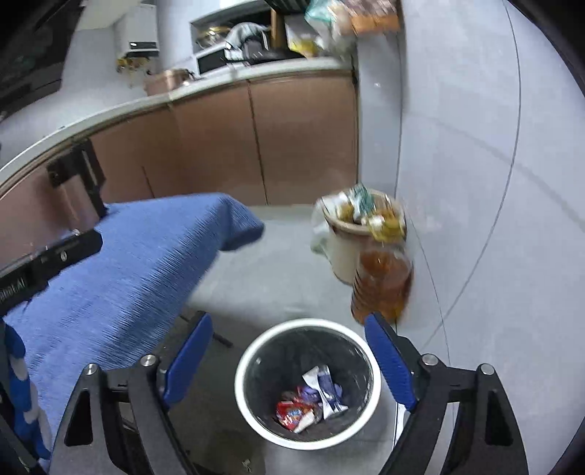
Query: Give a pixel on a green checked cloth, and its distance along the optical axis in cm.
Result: This photo doesn't show any green checked cloth.
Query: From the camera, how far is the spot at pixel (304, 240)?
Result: 106.3 centimeters
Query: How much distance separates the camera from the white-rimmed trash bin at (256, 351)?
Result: 38.7 centimeters
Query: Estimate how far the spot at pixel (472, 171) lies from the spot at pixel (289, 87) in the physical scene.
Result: 81.5 centimeters
